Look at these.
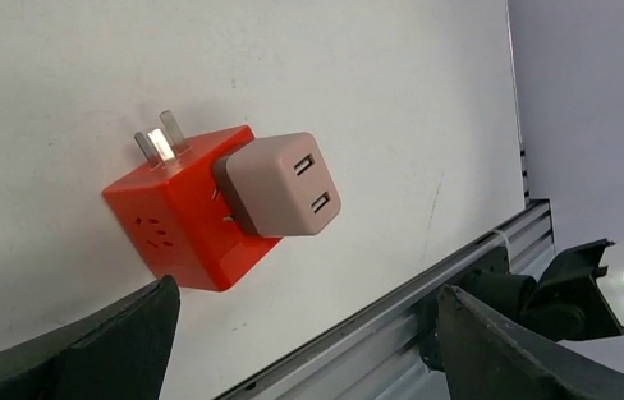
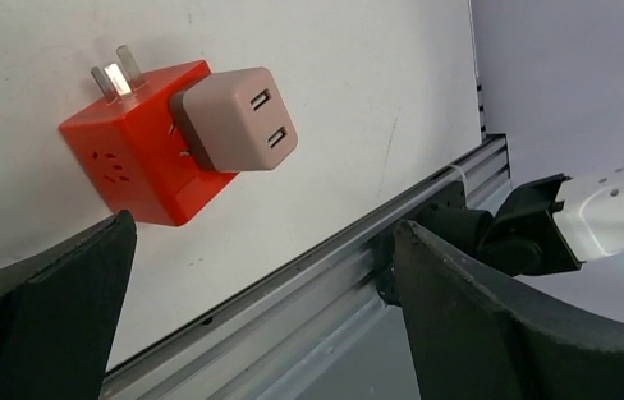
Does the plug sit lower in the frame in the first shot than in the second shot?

Yes

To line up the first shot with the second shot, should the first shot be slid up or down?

Up

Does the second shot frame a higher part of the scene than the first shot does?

No

